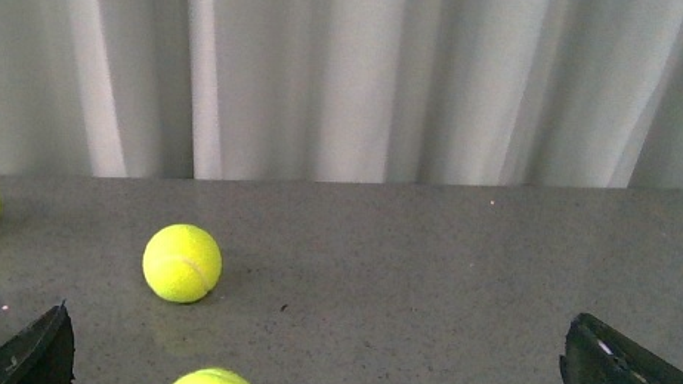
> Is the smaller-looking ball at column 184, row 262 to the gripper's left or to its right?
Left for the smaller-looking ball at column 184, row 262.
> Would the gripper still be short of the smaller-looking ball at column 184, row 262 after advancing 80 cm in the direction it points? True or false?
False.
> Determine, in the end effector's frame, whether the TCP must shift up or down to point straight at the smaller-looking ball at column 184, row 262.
Shift down.
